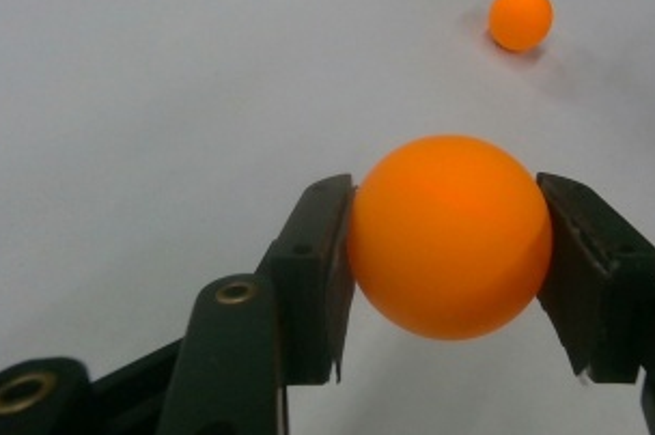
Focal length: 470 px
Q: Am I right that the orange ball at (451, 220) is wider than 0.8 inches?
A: yes
